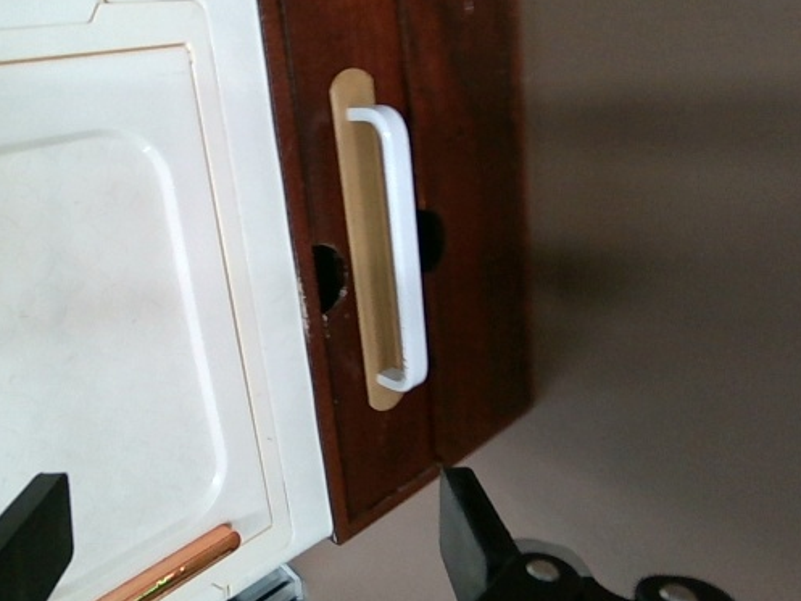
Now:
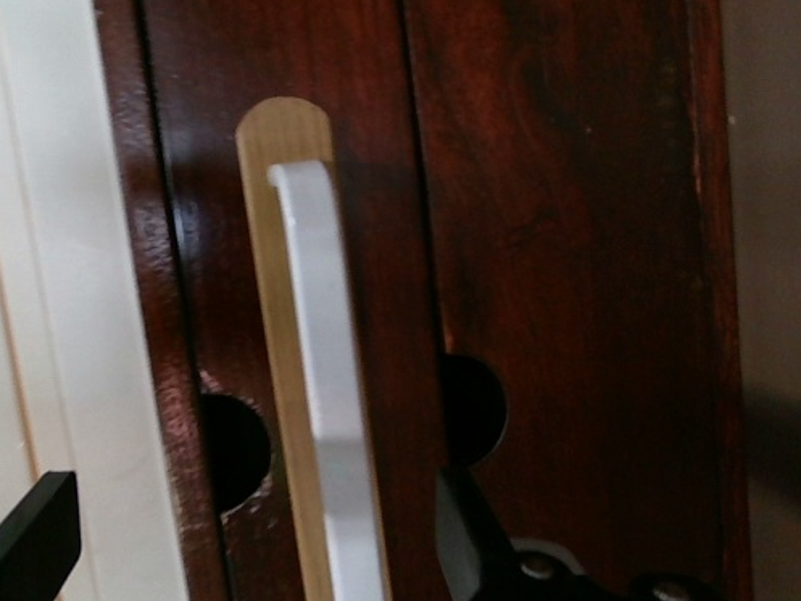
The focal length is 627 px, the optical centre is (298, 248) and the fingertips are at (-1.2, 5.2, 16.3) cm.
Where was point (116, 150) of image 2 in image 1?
[272, 101]
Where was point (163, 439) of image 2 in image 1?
[298, 273]
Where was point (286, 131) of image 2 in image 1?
[354, 88]
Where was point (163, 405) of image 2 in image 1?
[298, 252]
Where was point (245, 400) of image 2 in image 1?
[331, 246]
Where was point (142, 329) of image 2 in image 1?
[286, 211]
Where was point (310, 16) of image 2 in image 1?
[359, 20]
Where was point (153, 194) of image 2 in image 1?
[291, 128]
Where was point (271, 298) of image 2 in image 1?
[348, 186]
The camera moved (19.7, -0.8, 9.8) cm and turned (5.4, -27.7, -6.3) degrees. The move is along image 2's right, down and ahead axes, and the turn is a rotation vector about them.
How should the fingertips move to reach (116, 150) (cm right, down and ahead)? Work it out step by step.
In image 1: (272, 101)
Lens distortion: small
With the camera's turn undone = (272, 101) rotated by (-5.4, 27.7, 6.3) degrees = (607, 166)
Disparity in x = 607 - 116 = 491 px
Pixels from centre = 607 - 298 = 309 px
Depth = (focal length × move right - pixels from centre × move ahead) / disparity = (627 × 19.7 - 309 × 9.8) / 491 = (12351.9 - 3028.2) / 491 = 9323.7 / 491 = 19.0 cm
Right of the camera = (x - centre x) × depth / focal length = (116 - 298) × 19.0 / 627 = -5.5 cm
Down from the camera = (y - centre y) × depth / focal length = (150 - 248) × 19.0 / 627 = -3.0 cm
Offset = (right, down, depth) - fingertips = (-5.5, -3.0, 19.0) - (-1.2, 5.2, 16.3) = (-4.3, -8.2, 2.7) cm
Would the fingertips close on that exact spot? no
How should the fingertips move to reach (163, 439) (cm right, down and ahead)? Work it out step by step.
In image 1: (298, 273)
Lens distortion: small
With the camera's turn undone = (298, 273) rotated by (-5.4, 27.7, 6.3) degrees = (621, 359)
Disparity in x = 621 - 163 = 458 px
Pixels from centre = 621 - 298 = 323 px
Depth = (focal length × move right - pixels from centre × move ahead) / disparity = (627 × 19.7 - 323 × 9.8) / 458 = (12351.9 - 3165.4) / 458 = 9186.5 / 458 = 20.1 cm
Right of the camera = (x - centre x) × depth / focal length = (163 - 298) × 20.1 / 627 = -4.3 cm
Down from the camera = (y - centre y) × depth / focal length = (439 - 248) × 20.1 / 627 = 6.1 cm
Offset = (right, down, depth) - fingertips = (-4.3, 6.1, 20.1) - (-1.2, 5.2, 16.3) = (-3.1, 0.9, 3.8) cm
Would the fingertips close on that exact spot? no
